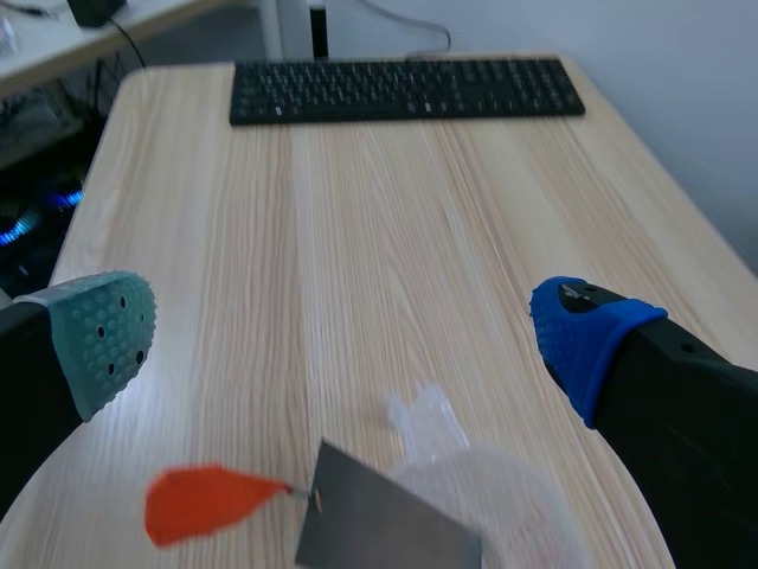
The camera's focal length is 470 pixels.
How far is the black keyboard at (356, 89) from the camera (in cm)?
58.0
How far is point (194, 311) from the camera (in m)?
0.365
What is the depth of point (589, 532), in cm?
27.4
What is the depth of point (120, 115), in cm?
52.9
